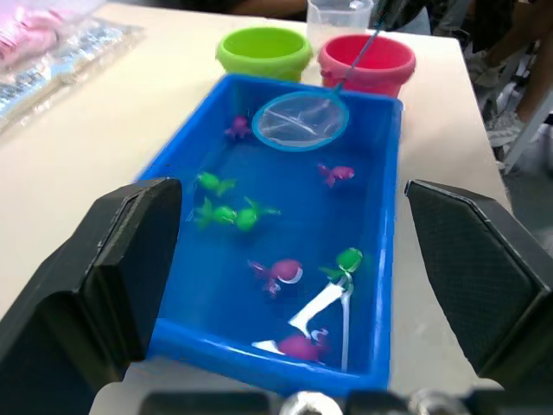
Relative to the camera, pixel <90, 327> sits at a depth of 5.8 centimetres.
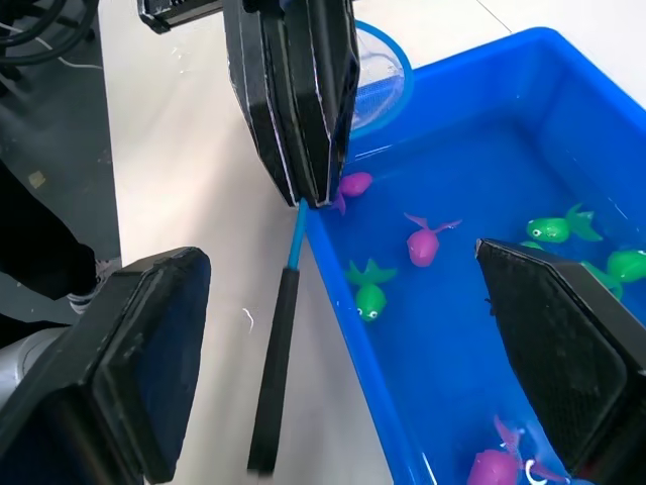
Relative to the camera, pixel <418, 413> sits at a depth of 19.9 centimetres.
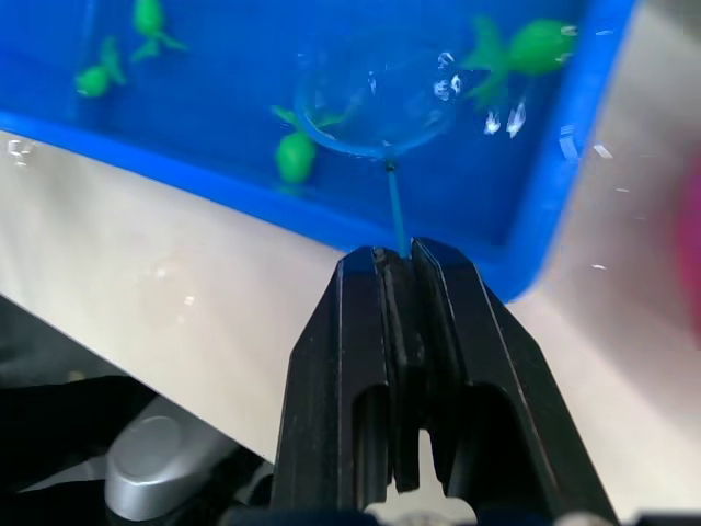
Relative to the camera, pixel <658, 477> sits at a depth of 16.7 centimetres.
